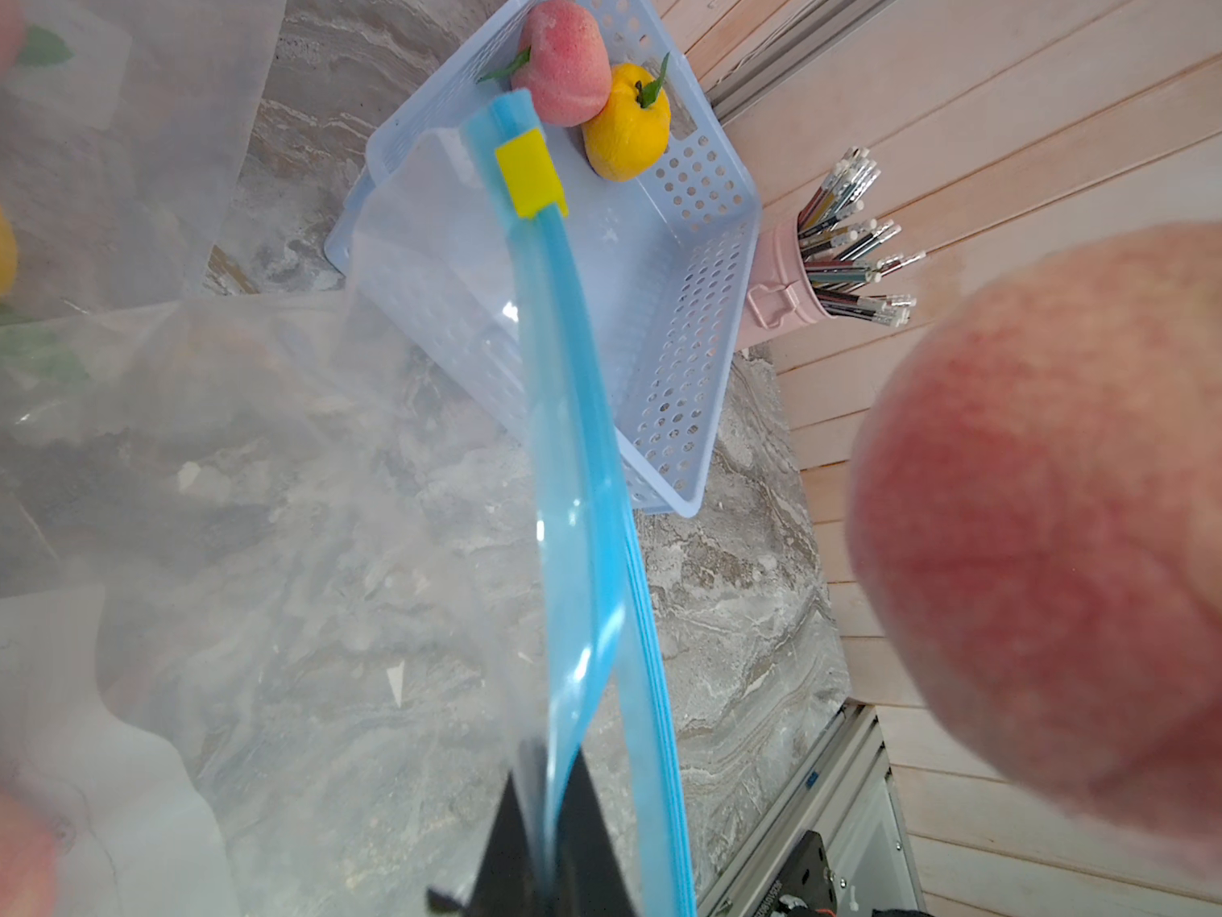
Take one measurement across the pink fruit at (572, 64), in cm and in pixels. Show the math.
Actual size ≈ 5.8 cm
Opposite edges: (530, 56), (610, 72)
Size in the image = √((610 - 530)² + (72 - 56)²) = 82 px
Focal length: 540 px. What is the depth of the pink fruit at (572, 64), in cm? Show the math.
Distance from the camera = focal length × actual size / size in the image = 540 × 5.8 / 82 = 38.2 cm
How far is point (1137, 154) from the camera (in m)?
0.45
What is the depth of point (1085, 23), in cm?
45.9
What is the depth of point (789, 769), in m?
0.49
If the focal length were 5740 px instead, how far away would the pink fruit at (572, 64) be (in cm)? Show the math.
Distance from the camera = focal length × actual size / size in the image = 5740 × 5.8 / 82 = 406.0 cm
